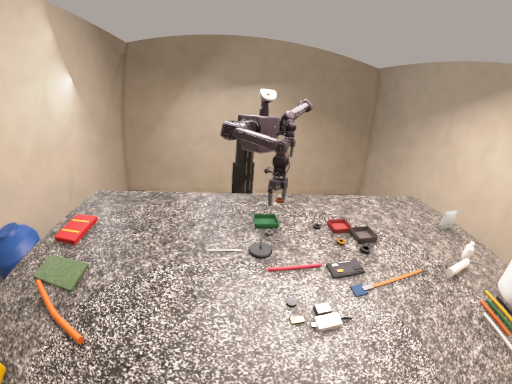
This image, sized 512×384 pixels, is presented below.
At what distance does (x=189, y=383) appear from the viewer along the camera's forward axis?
0.982ft

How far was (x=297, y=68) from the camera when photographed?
8.958ft

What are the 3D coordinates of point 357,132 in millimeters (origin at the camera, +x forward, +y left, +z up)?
(3269, -1869, 1096)

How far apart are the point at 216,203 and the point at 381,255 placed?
0.959 metres

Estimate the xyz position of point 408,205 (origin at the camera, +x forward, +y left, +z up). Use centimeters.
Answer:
(139.7, -132.6, -11.7)

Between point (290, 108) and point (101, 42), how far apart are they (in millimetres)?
3018

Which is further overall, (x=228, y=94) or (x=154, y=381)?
(x=228, y=94)

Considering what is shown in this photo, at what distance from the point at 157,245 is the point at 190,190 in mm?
2635

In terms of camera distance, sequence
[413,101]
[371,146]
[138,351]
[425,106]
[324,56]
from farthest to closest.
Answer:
[371,146] → [324,56] → [413,101] → [425,106] → [138,351]

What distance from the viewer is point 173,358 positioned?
13.97 inches

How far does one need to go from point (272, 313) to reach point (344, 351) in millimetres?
250

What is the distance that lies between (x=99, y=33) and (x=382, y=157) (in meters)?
4.774

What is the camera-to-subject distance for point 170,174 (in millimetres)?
3145

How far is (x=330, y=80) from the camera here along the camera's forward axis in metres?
2.853

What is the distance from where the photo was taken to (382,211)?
125.7 centimetres

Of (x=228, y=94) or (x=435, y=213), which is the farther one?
(x=228, y=94)

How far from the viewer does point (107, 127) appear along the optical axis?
226.0cm

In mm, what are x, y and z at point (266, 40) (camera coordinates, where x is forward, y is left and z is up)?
(2496, -163, 2345)

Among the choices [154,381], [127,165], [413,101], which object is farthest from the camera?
[127,165]

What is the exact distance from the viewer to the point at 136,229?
85.4 cm

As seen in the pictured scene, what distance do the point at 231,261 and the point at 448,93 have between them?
122.50 inches

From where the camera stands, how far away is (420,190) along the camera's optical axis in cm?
221.2

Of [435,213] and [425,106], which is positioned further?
[425,106]
